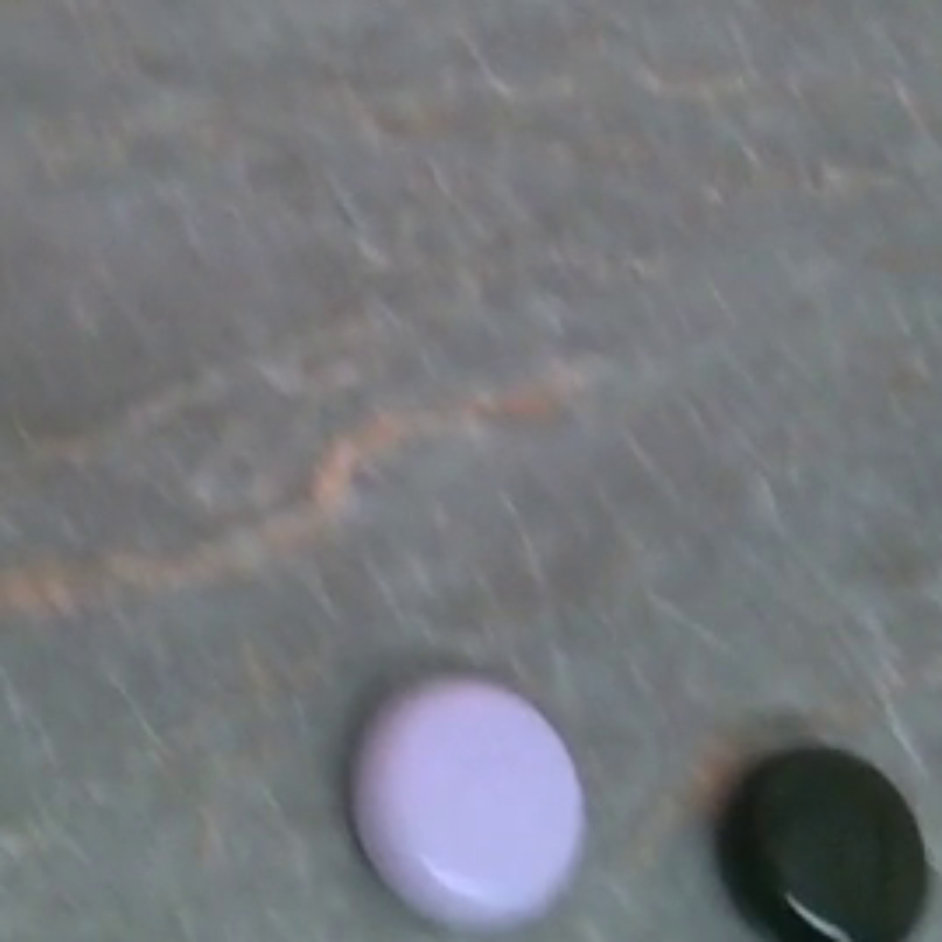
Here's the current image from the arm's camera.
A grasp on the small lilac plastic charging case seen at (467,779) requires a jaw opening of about 4.9cm.
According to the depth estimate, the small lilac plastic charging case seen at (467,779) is 27.8cm from the camera.
